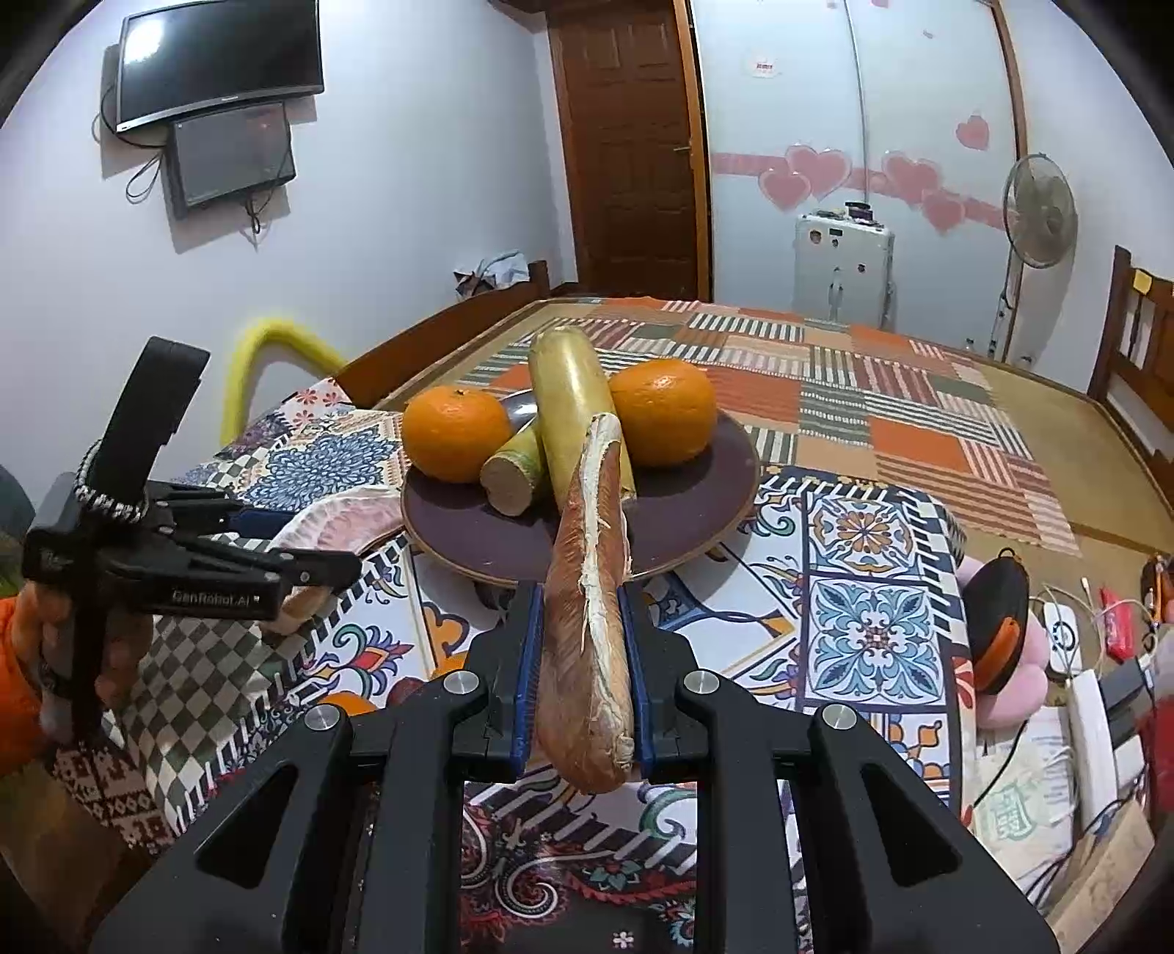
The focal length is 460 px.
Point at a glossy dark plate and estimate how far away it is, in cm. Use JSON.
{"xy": [682, 508], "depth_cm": 22.3}
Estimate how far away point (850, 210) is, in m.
1.225
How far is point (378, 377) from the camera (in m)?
0.841
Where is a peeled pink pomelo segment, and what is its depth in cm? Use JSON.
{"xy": [356, 518], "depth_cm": 24.3}
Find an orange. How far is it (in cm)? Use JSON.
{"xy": [666, 402], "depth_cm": 22.4}
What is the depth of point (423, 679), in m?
0.168
